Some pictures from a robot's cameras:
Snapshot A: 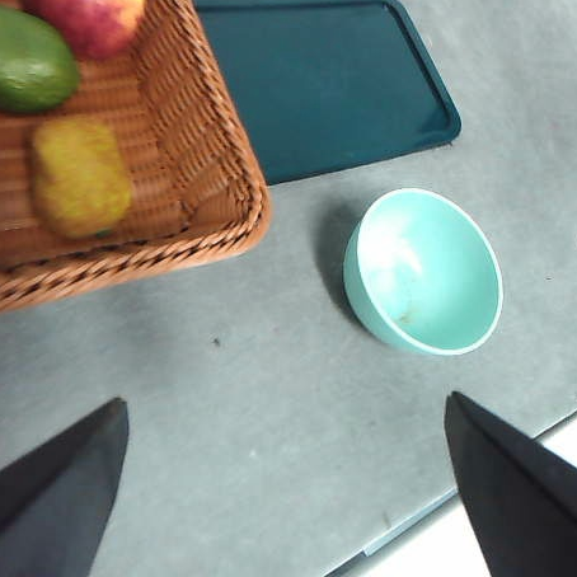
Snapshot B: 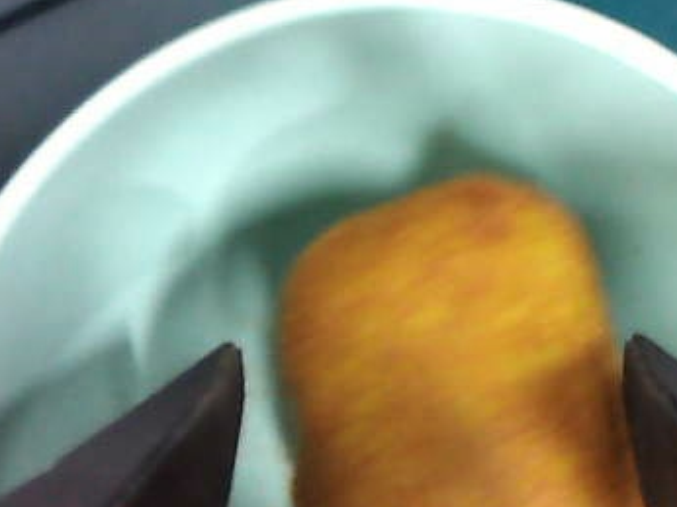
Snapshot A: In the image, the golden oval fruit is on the left.
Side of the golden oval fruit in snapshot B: right.
